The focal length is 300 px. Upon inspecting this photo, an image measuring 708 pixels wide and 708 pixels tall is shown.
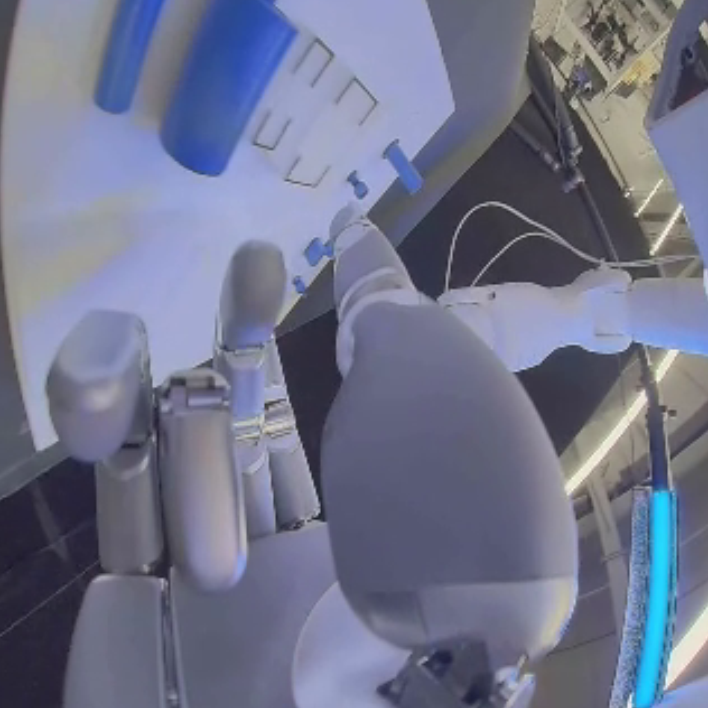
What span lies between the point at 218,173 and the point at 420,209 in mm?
620

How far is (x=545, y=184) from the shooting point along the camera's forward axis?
64.6 centimetres

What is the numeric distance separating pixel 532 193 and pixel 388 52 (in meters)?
0.680

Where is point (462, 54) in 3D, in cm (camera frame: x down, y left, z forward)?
(-23.0, -11.1, 23.0)

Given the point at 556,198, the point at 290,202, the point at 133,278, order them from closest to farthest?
1. the point at 133,278
2. the point at 290,202
3. the point at 556,198

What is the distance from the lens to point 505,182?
2.234 ft

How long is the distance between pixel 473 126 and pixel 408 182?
0.942 feet

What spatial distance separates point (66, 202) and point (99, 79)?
48 mm

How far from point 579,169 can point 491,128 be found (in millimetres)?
288

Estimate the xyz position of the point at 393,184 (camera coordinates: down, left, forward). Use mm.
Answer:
(-183, -56, 387)

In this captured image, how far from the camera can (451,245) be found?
30.35 inches

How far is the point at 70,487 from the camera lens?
0.545m

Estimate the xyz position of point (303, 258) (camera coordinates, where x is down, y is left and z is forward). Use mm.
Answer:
(-90, 59, 348)

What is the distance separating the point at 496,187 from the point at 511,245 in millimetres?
126

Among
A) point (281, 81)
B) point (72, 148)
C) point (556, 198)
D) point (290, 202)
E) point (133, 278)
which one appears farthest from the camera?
point (556, 198)

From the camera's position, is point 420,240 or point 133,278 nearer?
point 133,278

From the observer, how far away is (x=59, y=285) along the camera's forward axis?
0.108 m

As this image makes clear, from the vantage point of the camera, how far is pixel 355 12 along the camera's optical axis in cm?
12.1

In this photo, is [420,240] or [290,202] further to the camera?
[420,240]

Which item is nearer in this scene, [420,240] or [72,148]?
[72,148]

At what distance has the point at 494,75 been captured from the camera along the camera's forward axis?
31.7cm

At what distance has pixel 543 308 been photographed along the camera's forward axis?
414mm

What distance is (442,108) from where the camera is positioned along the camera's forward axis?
0.974 ft
